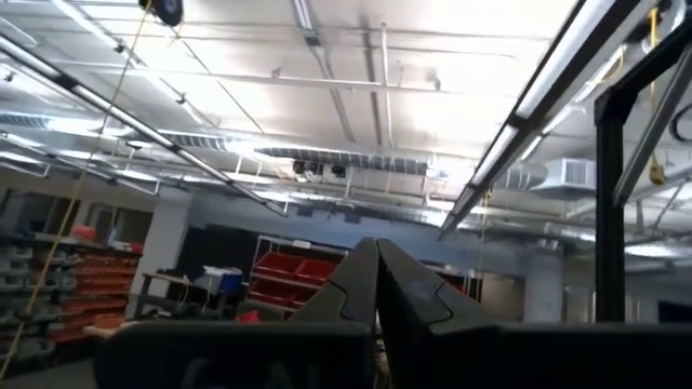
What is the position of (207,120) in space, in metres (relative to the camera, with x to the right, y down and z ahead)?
(-1.782, -0.976, 4.387)

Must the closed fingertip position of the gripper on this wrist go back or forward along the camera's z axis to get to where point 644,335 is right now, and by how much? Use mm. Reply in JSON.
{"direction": "back", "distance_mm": 73}

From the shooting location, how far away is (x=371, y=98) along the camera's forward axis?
3.277 meters

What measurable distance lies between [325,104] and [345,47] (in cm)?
90.6

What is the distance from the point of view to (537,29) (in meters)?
2.153

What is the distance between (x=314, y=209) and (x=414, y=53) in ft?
9.928

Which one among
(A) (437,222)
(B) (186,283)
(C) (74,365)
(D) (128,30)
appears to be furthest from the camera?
(A) (437,222)

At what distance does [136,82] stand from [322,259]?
2.935 meters

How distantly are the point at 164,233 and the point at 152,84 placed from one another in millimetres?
2096

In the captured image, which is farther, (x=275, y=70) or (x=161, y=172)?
(x=161, y=172)

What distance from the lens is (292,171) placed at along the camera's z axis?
4.949 meters

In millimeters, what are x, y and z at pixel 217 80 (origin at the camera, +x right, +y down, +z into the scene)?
(-1258, -1131, 3350)

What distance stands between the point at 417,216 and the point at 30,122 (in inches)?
204.73

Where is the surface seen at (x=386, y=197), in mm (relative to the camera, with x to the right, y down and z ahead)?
(526, -11, 4884)

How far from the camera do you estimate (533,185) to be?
386.1 centimetres

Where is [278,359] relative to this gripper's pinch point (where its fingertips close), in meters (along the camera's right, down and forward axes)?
(-0.017, -0.003, -0.075)

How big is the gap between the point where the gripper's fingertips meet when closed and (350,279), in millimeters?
34

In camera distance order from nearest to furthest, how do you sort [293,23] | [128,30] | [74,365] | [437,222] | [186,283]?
[293,23] < [128,30] < [74,365] < [186,283] < [437,222]

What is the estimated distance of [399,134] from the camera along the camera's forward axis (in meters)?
3.805

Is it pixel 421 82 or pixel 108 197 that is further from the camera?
pixel 108 197

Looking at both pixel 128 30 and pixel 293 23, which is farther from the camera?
pixel 128 30

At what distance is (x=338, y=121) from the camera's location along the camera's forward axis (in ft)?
12.497

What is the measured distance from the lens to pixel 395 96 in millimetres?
3172

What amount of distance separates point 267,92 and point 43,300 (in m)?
2.926

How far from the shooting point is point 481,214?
478.8cm

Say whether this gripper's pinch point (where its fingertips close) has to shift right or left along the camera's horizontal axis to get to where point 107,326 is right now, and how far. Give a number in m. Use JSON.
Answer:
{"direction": "left", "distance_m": 1.679}

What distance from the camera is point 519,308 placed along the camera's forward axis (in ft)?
14.680
